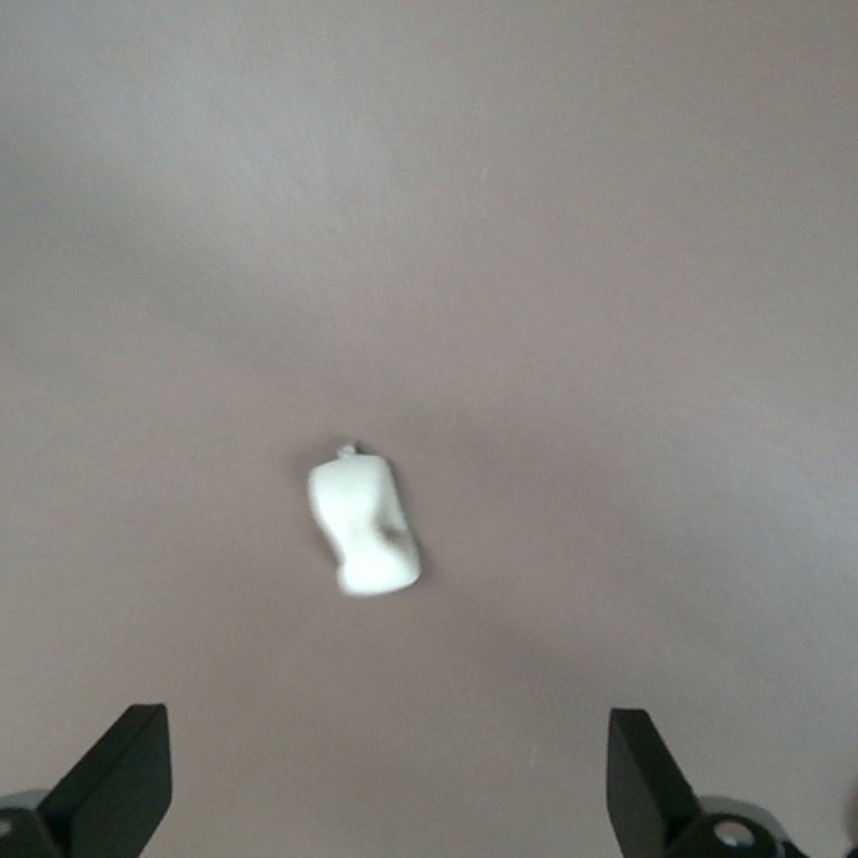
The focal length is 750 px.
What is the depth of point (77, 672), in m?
0.38
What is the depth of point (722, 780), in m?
0.38
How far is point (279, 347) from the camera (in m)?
0.34
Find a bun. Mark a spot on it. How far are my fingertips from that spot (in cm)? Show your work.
Where the fingertips would meet: pixel (388, 751), depth ≈ 16.4 cm
Bun: pixel (360, 522), depth ≈ 33.6 cm
Forward = object depth - fingertip depth = 33.6 - 16.4 = 17.2 cm
Right of the fingertips ≈ -2.3 cm
Down from the fingertips ≈ -3.9 cm
Total distance = sqrt(forward^2 + right^2 + down^2) = sqrt(17.2^2 + (-2.3)^2 + (-3.9)^2) = 17.8 cm
